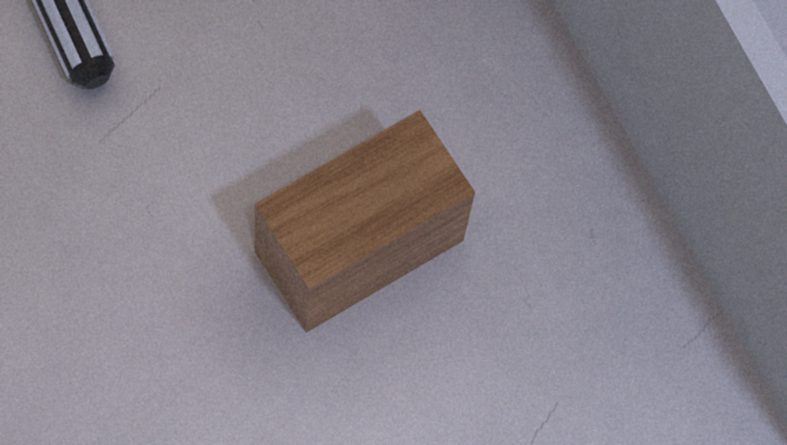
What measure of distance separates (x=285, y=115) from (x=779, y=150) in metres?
0.17

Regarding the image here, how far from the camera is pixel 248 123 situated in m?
0.74

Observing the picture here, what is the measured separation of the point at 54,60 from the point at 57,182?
0.04 m

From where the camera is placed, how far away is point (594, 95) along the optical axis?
0.74m

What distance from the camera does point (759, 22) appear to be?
0.62 meters

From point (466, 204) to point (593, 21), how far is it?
0.07 metres

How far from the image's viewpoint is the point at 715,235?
70.3 cm

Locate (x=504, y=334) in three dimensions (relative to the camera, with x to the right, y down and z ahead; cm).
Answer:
(3.1, 3.2, 71.9)

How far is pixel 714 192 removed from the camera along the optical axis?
2.257 feet

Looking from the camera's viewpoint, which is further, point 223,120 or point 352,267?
point 223,120

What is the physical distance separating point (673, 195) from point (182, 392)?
14.9cm

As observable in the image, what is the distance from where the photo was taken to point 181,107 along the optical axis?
28.99 inches

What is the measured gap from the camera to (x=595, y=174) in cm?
73.6

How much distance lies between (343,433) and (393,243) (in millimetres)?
59

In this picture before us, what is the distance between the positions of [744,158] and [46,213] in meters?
0.20

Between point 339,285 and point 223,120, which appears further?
point 223,120

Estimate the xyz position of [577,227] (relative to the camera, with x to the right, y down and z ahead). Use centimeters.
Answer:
(5.3, 0.1, 73.1)

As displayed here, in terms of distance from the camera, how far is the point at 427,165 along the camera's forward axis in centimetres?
69.0

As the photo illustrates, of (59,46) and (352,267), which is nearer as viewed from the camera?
(352,267)

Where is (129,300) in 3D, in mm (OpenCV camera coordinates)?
(-74, 22, 717)

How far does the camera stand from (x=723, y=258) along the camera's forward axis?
70.5 centimetres
